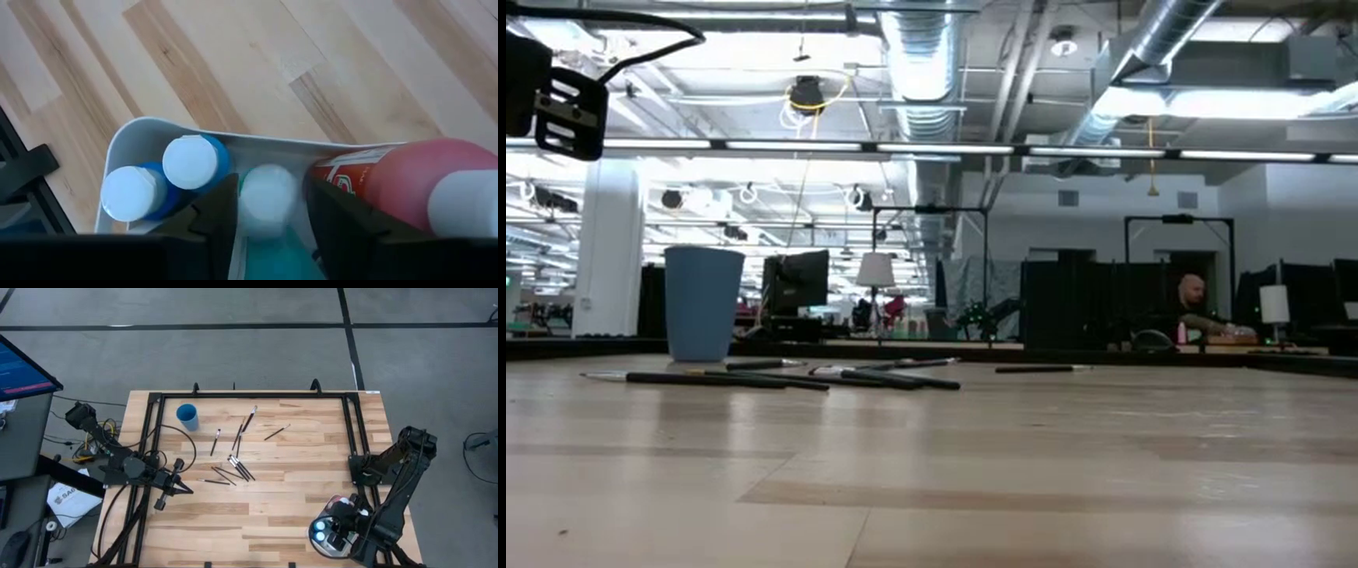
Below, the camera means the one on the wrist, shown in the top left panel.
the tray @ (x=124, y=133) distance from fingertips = 9.7 centimetres
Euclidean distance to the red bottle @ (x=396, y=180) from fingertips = 4.6 centimetres
